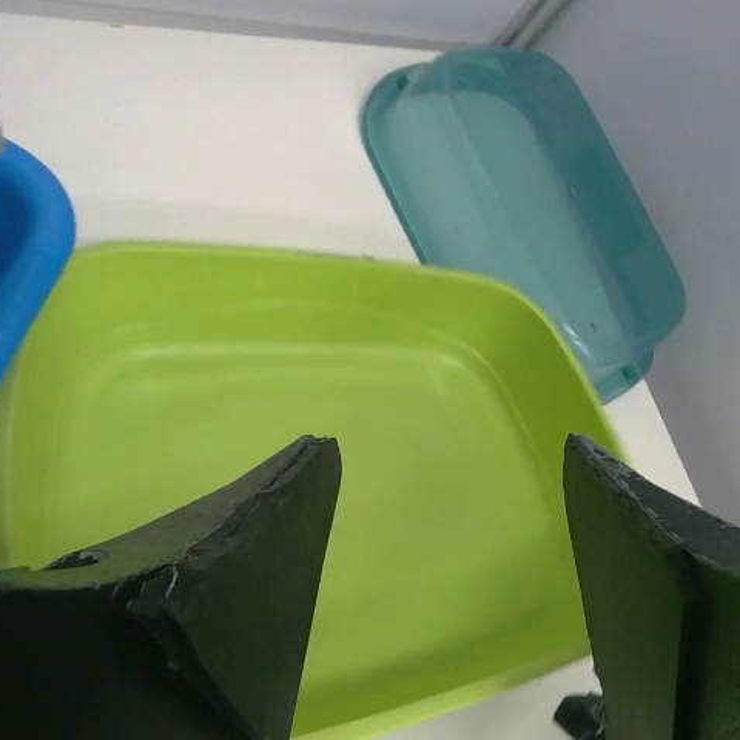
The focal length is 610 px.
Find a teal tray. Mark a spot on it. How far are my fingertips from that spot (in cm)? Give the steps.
Where the fingertips would meet: at (446, 449), depth ≈ 14.9 cm
Teal tray: at (523, 201), depth ≈ 60.1 cm
Ahead = object depth - fingertip depth = 60.1 - 14.9 = 45.2 cm
Right of the fingertips ≈ 7.7 cm
Down from the fingertips ≈ -19.2 cm
Total distance = √(ahead² + right² + down²) = √(45.2² + 7.7² + (-19.2)²) = 49.7 cm
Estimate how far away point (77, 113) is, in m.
0.414
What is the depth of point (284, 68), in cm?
52.1
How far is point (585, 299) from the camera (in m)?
0.532
